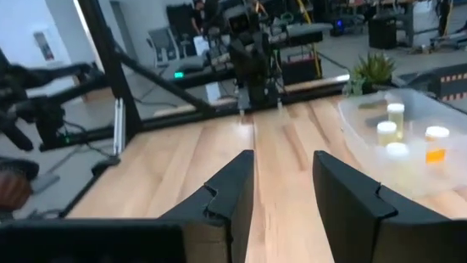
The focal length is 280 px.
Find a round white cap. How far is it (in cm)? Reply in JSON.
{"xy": [397, 150], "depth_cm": 34.2}
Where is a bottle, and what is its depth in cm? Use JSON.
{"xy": [386, 125], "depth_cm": 40.9}
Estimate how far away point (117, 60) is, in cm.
71.5
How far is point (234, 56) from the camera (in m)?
0.592
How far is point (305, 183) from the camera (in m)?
0.435
